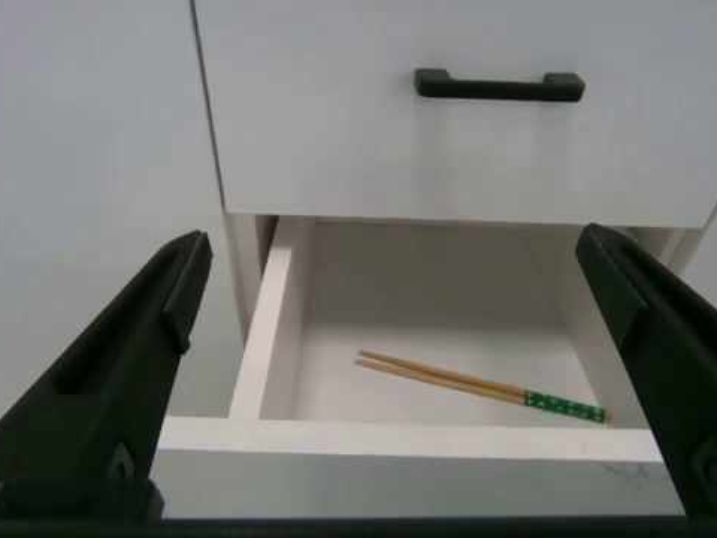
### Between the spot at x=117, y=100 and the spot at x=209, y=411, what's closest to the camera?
the spot at x=117, y=100

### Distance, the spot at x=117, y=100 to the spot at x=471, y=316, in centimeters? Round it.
around 37 cm

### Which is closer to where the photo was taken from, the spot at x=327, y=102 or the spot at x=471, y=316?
the spot at x=327, y=102

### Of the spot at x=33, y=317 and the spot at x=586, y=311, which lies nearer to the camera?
the spot at x=33, y=317

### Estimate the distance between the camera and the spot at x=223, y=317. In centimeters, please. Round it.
around 40 cm

